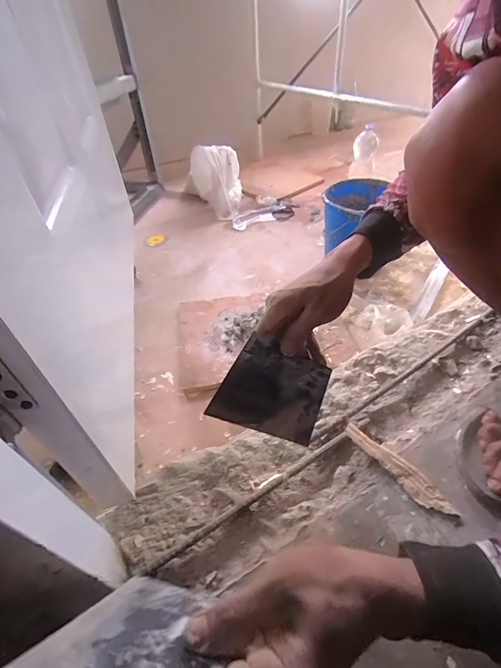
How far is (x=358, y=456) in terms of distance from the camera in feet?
1.449

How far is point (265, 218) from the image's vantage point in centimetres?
157.0

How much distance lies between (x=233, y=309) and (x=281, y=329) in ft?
2.339

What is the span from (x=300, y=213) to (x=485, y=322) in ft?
3.728

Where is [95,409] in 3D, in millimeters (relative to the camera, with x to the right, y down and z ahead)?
(-348, 168, 767)

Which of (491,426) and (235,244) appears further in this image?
(235,244)

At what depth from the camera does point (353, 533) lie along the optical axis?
378mm

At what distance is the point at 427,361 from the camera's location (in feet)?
1.806

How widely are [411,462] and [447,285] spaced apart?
2.838 feet

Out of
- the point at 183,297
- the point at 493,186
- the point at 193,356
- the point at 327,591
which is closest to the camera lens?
the point at 327,591

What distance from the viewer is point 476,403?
0.480m

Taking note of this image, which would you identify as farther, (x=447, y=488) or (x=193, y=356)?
(x=193, y=356)

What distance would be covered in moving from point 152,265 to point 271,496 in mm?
1040

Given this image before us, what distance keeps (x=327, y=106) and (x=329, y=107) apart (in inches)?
0.48

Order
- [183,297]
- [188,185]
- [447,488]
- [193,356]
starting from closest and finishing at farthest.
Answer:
[447,488] → [193,356] → [183,297] → [188,185]

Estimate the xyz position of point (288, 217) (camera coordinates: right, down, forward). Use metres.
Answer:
(0.172, -0.527, 1.552)

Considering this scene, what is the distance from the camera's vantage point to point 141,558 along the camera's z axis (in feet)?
1.239

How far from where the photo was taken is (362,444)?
440 millimetres

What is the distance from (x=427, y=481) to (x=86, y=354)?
0.786 metres

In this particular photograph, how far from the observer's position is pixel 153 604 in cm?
23.8

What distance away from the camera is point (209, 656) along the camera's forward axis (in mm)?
187

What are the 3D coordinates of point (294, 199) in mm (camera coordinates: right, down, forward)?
(216, -666, 1703)

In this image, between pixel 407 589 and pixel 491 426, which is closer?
pixel 407 589
